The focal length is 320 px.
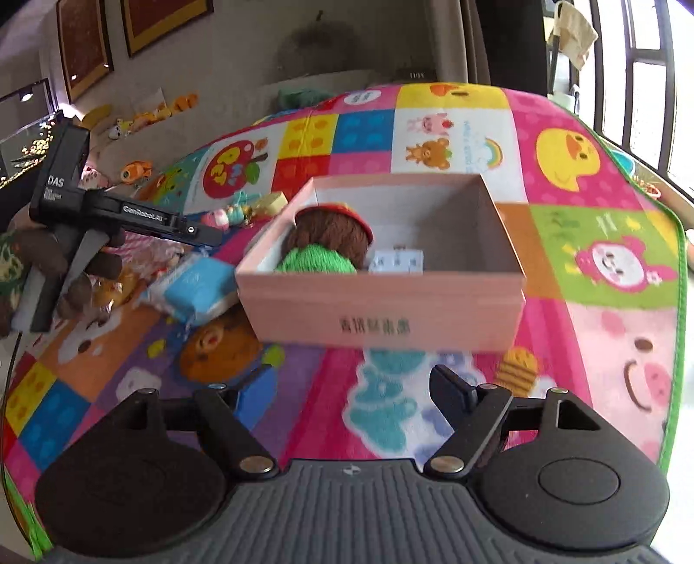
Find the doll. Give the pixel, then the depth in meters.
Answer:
(325,243), 0.271 meters

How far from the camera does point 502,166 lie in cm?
41.5

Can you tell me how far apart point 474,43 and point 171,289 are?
891mm

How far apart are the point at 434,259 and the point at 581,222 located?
0.222 metres

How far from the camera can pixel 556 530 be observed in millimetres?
33

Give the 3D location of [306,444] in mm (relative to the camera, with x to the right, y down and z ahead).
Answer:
(-28, 94, 185)

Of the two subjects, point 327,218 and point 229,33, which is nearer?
point 327,218

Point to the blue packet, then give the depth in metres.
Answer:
[195,288], 0.266 metres

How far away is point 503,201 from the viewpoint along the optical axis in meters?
0.398

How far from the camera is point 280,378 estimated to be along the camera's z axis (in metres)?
0.228

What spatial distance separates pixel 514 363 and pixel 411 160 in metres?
0.352

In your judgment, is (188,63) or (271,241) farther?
(188,63)

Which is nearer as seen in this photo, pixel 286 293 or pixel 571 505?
pixel 571 505

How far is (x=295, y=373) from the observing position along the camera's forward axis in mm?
231

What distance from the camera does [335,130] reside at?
1.640 ft

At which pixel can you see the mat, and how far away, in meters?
(586, 278), 0.267 meters

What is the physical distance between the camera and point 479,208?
338 mm

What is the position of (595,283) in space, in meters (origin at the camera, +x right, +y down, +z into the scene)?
(0.244, -0.011, 0.258)

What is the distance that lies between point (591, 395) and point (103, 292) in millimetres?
499

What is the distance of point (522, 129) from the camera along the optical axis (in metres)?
0.414
